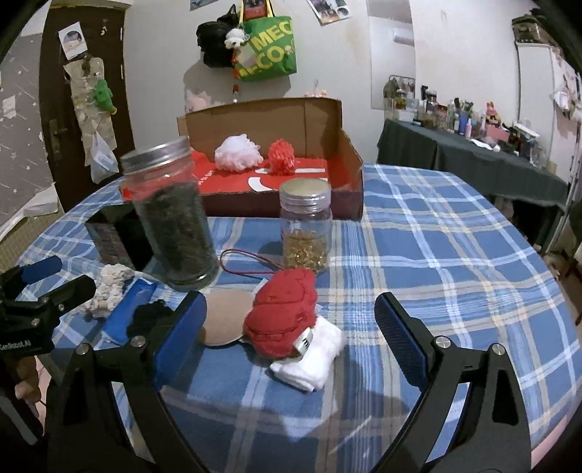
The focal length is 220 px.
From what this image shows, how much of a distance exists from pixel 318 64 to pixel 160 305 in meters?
1.384

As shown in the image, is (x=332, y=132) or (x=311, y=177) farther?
(x=332, y=132)

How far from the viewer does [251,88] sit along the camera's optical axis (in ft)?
3.781

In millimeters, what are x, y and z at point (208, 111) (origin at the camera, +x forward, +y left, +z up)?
(437, 183, 274)

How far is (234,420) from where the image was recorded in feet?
0.309

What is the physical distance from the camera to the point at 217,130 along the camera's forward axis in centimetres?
46.2

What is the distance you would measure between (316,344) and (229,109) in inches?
19.02

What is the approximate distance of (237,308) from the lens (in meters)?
0.151

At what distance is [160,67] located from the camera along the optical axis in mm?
1062

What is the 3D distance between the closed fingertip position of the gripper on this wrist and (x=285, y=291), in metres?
0.006

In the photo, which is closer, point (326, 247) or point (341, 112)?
point (326, 247)

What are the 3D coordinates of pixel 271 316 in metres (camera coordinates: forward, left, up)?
(0.118, 0.010, -0.047)

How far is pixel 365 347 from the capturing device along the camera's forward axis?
13.3 centimetres

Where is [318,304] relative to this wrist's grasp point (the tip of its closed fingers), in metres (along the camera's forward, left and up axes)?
(0.040, -0.022, -0.020)

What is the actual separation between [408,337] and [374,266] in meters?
0.132

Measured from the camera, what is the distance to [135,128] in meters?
1.332

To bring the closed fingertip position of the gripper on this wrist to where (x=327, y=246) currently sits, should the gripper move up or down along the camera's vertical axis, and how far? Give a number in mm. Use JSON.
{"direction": "up", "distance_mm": 24}

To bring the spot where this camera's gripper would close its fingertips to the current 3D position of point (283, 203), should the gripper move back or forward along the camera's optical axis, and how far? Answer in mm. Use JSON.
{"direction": "forward", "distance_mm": 40}

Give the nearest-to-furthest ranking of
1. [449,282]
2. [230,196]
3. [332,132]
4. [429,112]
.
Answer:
[449,282] → [230,196] → [332,132] → [429,112]

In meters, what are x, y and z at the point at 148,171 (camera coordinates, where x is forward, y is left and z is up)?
(0.123, 0.092, 0.040)

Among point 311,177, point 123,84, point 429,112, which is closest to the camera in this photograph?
point 311,177

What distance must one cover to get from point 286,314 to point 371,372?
0.231ft

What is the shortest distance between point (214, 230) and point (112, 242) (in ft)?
0.407

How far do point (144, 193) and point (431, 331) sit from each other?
0.760ft

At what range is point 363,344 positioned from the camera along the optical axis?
0.443ft

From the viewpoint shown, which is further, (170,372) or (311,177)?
(311,177)

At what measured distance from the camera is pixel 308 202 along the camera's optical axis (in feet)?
0.521
